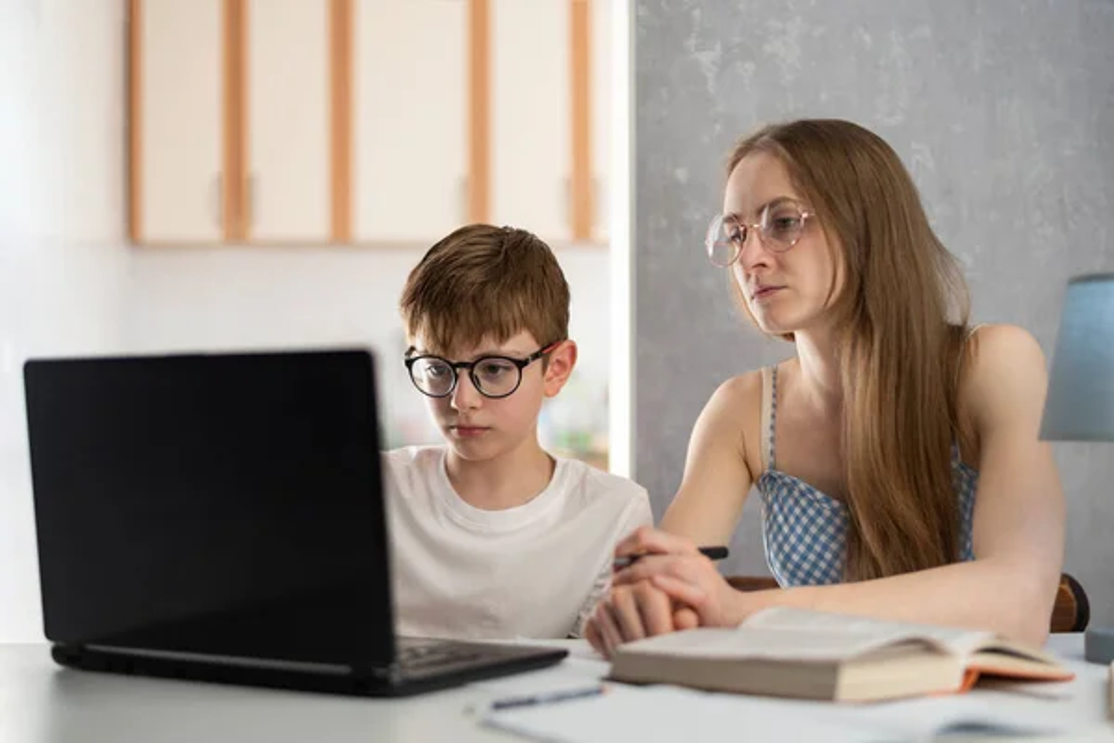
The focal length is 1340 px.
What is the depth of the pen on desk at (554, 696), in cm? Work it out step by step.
Edge pixels: (489, 706), (604, 689)
True span ≈ 7.9 cm
Span in the image = √((604 - 489)² + (706 - 689)²) = 116 px
Depth = focal length × true span / span in the image = 1340 × 7.9 / 116 = 91.3 cm
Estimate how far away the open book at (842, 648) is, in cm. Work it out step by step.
Edge pixels: (630, 642), (1066, 680)
True span ≈ 31.2 cm
Span in the image = √((1066 - 630)² + (680 - 642)²) = 438 px
Depth = focal length × true span / span in the image = 1340 × 31.2 / 438 = 95.5 cm
